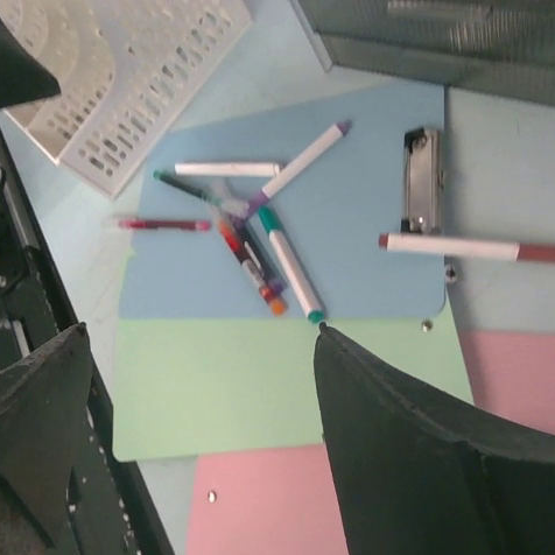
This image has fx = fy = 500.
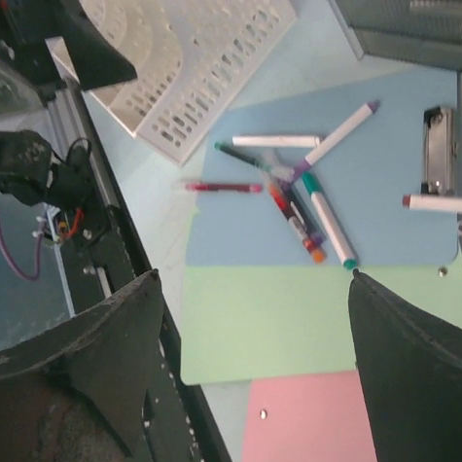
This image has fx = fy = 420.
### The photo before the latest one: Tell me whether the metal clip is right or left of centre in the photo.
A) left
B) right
B

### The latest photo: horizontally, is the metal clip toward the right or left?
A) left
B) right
B

